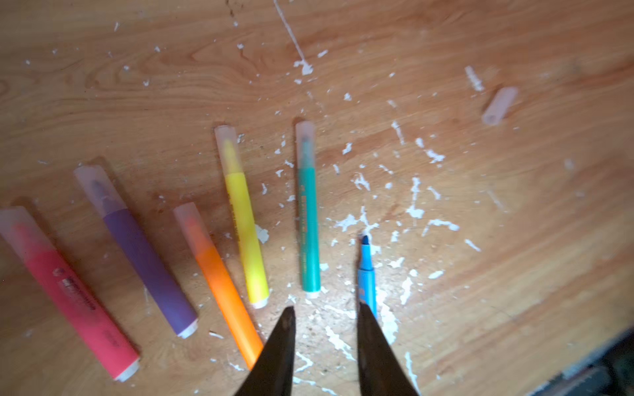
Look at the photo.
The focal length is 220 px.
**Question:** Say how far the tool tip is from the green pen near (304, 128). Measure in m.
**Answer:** 0.138

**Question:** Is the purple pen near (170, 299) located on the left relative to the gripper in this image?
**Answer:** yes

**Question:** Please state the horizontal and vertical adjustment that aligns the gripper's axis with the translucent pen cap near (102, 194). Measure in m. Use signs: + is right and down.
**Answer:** [-0.152, -0.016]

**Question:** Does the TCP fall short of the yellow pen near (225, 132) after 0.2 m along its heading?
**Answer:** no

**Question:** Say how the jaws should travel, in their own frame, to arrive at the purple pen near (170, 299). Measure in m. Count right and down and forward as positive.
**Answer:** [-0.107, 0.048, 0.047]

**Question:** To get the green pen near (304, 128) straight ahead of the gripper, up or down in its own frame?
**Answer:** up

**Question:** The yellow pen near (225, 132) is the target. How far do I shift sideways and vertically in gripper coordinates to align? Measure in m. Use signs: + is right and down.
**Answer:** [-0.074, -0.048]

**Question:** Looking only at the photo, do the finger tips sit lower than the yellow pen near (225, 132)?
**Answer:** yes

